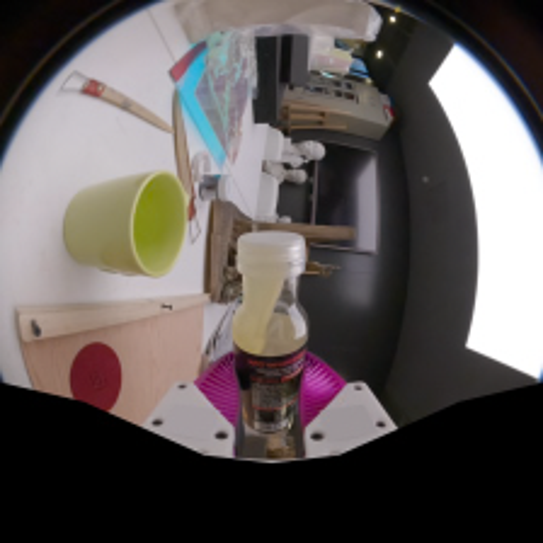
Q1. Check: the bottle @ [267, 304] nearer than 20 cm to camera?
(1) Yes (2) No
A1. (1)

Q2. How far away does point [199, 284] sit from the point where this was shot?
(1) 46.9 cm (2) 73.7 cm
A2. (1)

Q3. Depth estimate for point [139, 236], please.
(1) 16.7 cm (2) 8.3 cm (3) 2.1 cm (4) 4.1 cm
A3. (1)

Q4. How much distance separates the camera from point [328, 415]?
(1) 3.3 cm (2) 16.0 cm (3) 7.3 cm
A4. (3)

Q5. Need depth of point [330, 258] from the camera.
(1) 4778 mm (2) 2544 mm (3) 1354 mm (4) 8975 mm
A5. (2)

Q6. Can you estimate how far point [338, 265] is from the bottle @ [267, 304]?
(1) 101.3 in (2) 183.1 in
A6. (1)

